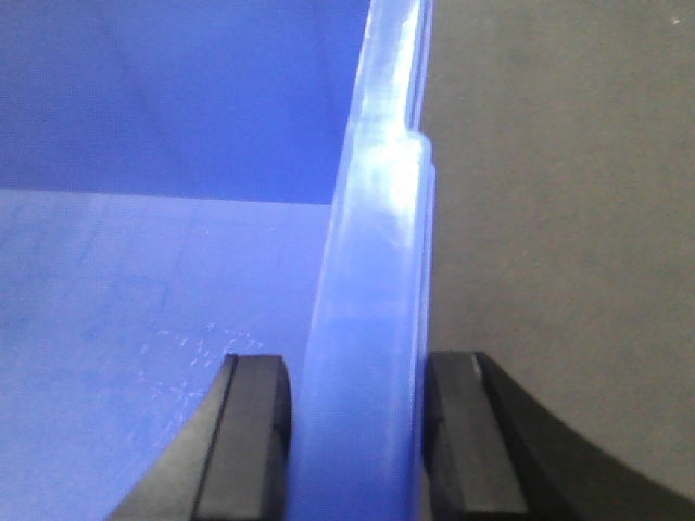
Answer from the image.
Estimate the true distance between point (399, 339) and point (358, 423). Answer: 1.9 centimetres
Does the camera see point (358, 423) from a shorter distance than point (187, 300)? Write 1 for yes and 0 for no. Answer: 1
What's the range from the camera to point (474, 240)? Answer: 49.2 centimetres
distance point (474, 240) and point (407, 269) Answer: 38.7 centimetres
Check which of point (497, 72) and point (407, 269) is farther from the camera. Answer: Point (497, 72)
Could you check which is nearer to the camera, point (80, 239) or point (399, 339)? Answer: Point (399, 339)
